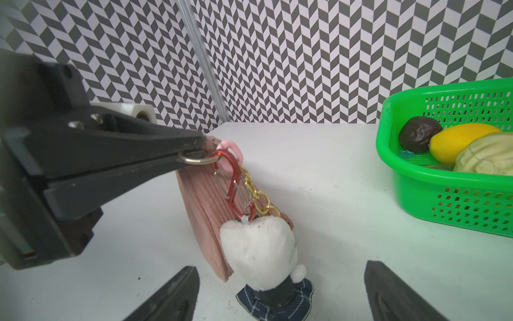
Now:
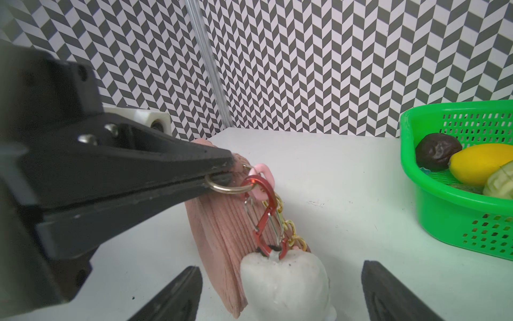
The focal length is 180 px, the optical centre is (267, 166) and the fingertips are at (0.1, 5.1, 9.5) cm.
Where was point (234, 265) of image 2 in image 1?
[216, 232]
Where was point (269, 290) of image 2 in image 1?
[242, 247]
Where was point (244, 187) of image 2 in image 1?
[211, 158]
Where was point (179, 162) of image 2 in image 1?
[154, 140]
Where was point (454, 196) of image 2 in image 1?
[419, 173]
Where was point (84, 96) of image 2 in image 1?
[71, 92]
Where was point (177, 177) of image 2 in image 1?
[153, 153]
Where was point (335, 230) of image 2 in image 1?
[320, 212]
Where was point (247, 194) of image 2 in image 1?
[216, 166]
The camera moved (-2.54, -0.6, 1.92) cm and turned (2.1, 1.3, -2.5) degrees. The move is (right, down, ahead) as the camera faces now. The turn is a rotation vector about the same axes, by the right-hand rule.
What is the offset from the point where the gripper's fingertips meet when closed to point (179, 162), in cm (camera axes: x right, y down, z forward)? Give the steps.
Same point in image 1: (154, 140)
Lens distortion: small
Without the rotation = (154, 140) rotated by (-2.1, -1.3, 2.5) degrees = (150, 141)
Shift in x = 150 - 179 = -29 px
Pixels from centre = 150 - 267 = -117 px
Depth = (focal length × move right - pixels from centre × move ahead) / shift = (180 × (-2.54) - (-117) × 1.92) / (-29) = (-457.2 - (-224.64)) / (-29) = -232.56 / (-29) = 8.0 cm
Right of the camera = (x - centre x) × depth / focal length = (179 - 267) × 8.0 / 180 = -3.9 cm
Down from the camera = (y - centre y) × depth / focal length = (162 - 166) × 8.0 / 180 = -0.2 cm
Offset = (right, down, depth) - fingertips = (-3.9, -0.2, 8.0) - (0.1, 5.1, 9.5) = (-4.0, -5.3, -1.5) cm
Is that point where the fingertips would close? no
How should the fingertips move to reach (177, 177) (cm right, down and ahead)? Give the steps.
Same point in image 1: (153, 153)
Lens distortion: small
Without the rotation = (153, 153) rotated by (-2.1, -1.3, 2.5) degrees = (148, 154)
Shift in x = 148 - 177 = -29 px
Pixels from centre = 148 - 267 = -119 px
Depth = (focal length × move right - pixels from centre × move ahead) / shift = (180 × (-2.54) - (-119) × 1.92) / (-29) = (-457.2 - (-228.48)) / (-29) = -228.72 / (-29) = 7.9 cm
Right of the camera = (x - centre x) × depth / focal length = (177 - 267) × 7.9 / 180 = -4.0 cm
Down from the camera = (y - centre y) × depth / focal length = (177 - 166) × 7.9 / 180 = 0.5 cm
Offset = (right, down, depth) - fingertips = (-4.0, 0.5, 7.9) - (0.1, 5.1, 9.5) = (-4.1, -4.6, -1.6) cm
Is that point where the fingertips would close? no
